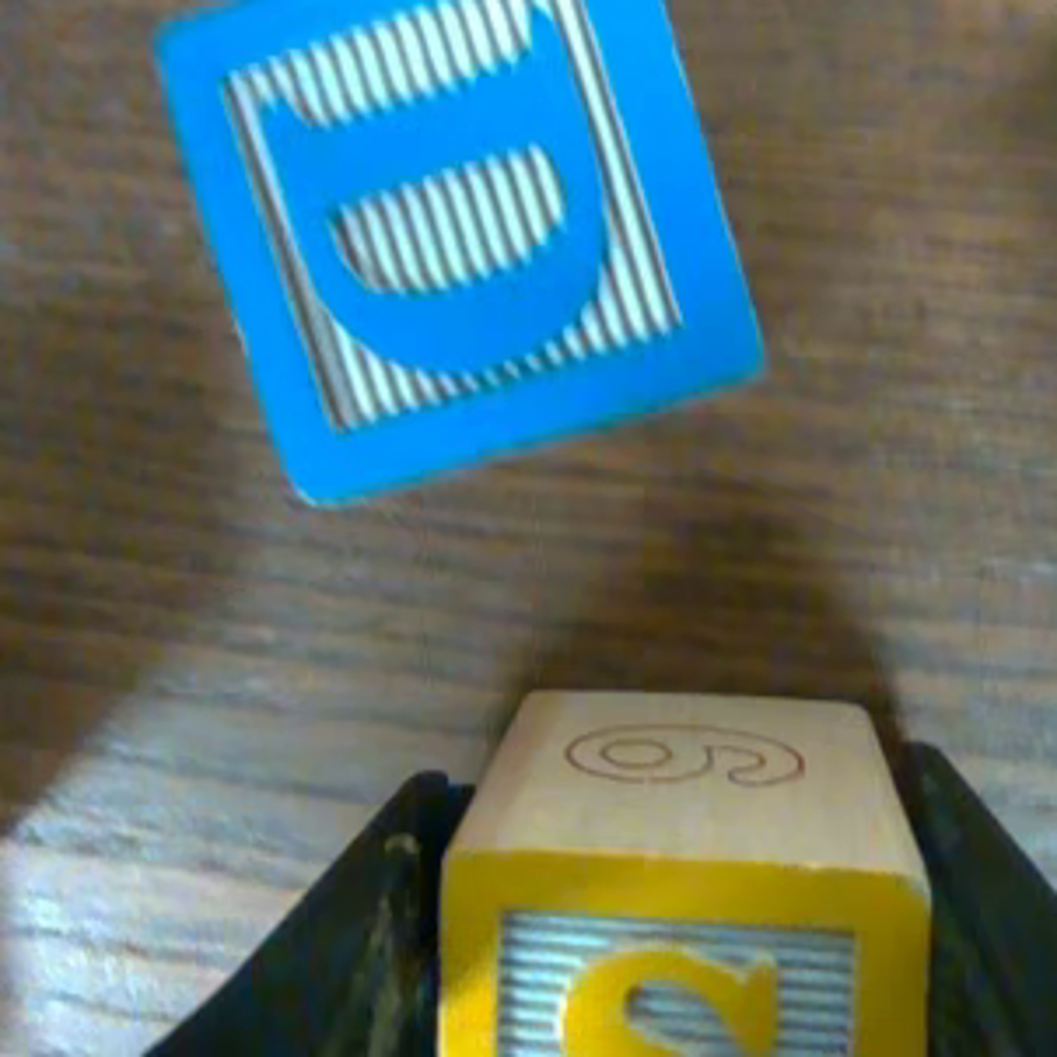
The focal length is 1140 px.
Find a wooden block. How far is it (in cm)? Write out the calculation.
Position in the image: (687, 894)
Opposite edges: (446, 875), (925, 875)
Size in the image = 925 - 446 = 479 px
Real size ≈ 2.9 cm
Distance = focal length × real size / size in the image = 1140 × 2.9 / 479 = 6.9 cm
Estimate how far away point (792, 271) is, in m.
0.100
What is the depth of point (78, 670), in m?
0.108
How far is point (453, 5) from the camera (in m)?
0.069
